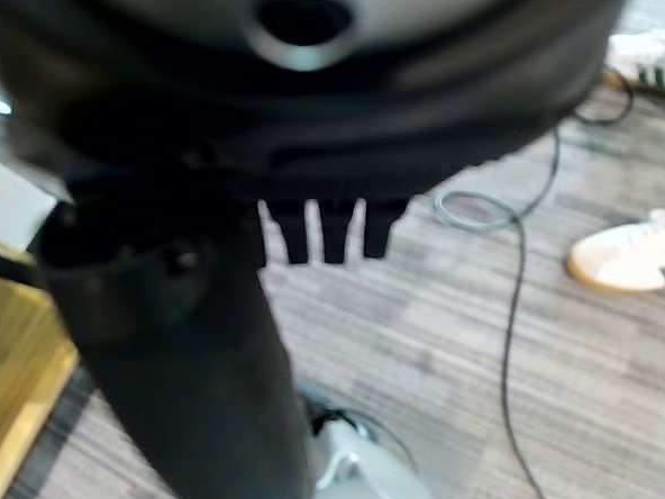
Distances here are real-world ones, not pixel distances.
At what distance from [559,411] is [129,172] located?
24.05 inches

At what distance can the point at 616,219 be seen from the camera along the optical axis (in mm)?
569

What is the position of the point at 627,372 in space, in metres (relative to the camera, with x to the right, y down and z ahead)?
(0.434, 0.181, 0.489)

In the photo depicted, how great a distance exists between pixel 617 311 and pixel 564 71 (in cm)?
62.6

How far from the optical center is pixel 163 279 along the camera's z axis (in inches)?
2.74

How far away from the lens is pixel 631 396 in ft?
1.568

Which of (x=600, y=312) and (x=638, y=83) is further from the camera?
(x=638, y=83)

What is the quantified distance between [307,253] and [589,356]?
57.0 cm

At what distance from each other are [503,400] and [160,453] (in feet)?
1.754

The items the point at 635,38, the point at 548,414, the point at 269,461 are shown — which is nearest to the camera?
the point at 269,461

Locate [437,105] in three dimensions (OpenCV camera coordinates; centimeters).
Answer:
(1.7, -2.4, 5.7)

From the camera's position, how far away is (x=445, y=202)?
620 millimetres

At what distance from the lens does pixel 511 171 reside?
62.5 cm

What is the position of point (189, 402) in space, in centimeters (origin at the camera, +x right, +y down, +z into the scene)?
(-3.7, 4.0, 8.7)

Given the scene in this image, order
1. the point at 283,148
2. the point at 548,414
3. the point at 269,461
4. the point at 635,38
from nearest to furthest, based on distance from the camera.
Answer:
the point at 283,148 → the point at 269,461 → the point at 548,414 → the point at 635,38

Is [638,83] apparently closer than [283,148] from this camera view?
No

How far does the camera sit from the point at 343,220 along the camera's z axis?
0.106 meters

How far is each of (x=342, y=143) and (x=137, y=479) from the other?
27.27 inches

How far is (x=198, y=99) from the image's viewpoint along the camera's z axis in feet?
0.181

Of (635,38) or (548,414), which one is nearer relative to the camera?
(548,414)

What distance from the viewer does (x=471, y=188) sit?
0.624m

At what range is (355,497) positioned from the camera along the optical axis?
0.836 feet

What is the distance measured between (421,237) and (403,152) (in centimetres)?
55.9
